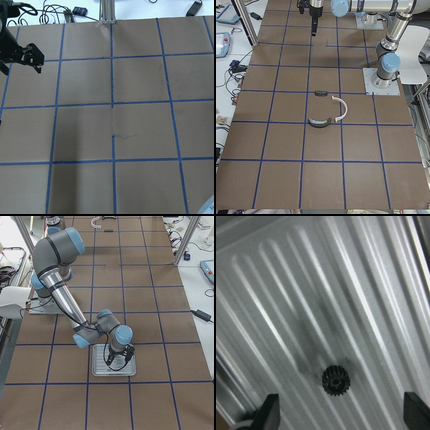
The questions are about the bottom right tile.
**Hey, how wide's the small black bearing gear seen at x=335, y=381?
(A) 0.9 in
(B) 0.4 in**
(A) 0.9 in

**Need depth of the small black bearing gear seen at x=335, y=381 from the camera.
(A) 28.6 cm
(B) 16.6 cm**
(B) 16.6 cm

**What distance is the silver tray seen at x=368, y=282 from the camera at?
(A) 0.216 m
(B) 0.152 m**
(B) 0.152 m

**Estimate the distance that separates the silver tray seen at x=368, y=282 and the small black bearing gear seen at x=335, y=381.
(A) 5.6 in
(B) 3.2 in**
(B) 3.2 in

